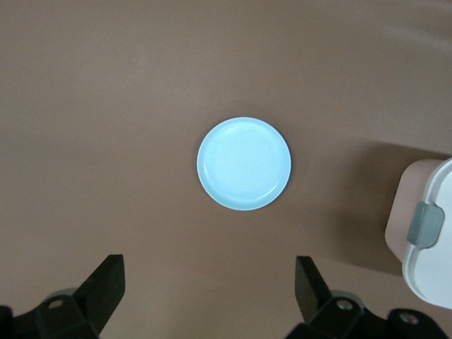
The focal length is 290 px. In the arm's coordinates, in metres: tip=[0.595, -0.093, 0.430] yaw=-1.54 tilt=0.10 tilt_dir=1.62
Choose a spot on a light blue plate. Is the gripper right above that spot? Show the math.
Light blue plate: pixel (244, 155)
Going straight down, the gripper lands at: (243, 173)
Gap right in the image ≈ 0.003 m
Gap up in the image ≈ 0.037 m
Image right, in the arm's axes = (cos(yaw), sin(yaw)) = (cos(-1.54), sin(-1.54)) = (0.031, -1.000)
Image up, in the arm's axes = (-sin(yaw), cos(yaw)) = (1.000, 0.031)
Move = gap right × image right + gap up × image up = 0.003 × (0.031, -1.000) + 0.037 × (1.000, 0.031) = (0.037, -0.002) m
New position = tip + move = (0.595, -0.093) + (0.037, -0.002) = (0.632, -0.095) m
Distance to move = √(0.037² + (-0.002)²) = 0.037 m
Lined up (within 0.02 m)? 0.037 ≥ 0.02, so no
